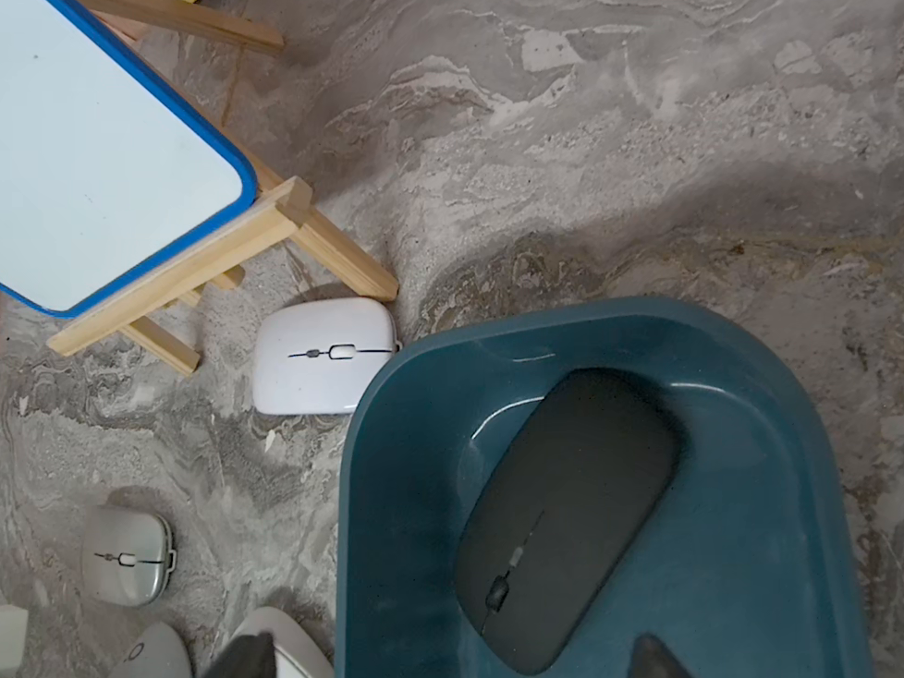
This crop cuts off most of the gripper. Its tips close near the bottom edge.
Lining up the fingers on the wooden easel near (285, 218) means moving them 0.07m left and 0.00m up.
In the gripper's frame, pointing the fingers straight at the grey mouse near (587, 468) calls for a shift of 0.05m right and 0.06m down.
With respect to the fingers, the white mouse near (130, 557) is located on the left.
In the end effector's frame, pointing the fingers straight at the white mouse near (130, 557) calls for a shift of 0.22m left and 0.24m down.
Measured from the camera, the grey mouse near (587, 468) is 0.23m away.
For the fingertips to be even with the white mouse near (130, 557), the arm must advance 0.24m.
